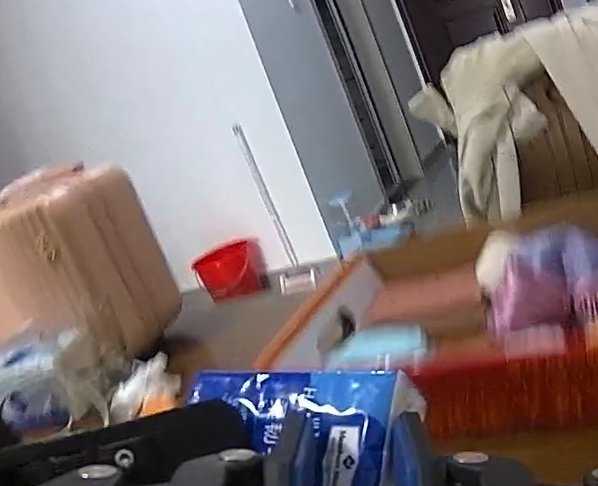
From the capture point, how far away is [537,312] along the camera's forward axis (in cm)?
39.9

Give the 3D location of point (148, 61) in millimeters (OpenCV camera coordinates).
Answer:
(-753, -903, 3060)

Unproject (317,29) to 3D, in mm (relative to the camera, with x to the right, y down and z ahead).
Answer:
(90, -1193, 3460)

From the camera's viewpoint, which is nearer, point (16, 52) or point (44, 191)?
point (44, 191)

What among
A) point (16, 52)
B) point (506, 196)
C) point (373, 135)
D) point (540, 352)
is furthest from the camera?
point (373, 135)

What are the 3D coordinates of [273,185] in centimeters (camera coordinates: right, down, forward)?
(-12.3, -27.2, 306.9)

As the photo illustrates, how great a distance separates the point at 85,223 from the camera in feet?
2.29

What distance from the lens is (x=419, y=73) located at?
4693 mm

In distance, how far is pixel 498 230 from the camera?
0.54 m

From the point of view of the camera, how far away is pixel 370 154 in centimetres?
377.1

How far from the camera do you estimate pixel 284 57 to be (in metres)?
3.04

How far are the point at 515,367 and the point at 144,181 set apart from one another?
10.509 ft

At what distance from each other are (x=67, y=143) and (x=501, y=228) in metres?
3.36

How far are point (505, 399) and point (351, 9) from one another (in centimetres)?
403.0

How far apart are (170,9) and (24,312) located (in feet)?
8.19

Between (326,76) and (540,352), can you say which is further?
(326,76)

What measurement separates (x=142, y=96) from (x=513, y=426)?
3.08m

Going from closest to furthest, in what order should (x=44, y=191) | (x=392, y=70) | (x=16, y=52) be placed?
(x=44, y=191), (x=16, y=52), (x=392, y=70)

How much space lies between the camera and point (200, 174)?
10.538 feet

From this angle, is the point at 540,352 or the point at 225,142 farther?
the point at 225,142

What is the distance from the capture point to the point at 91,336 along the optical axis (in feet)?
2.28

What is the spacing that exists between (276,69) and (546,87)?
2036 mm

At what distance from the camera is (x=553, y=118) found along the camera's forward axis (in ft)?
3.48
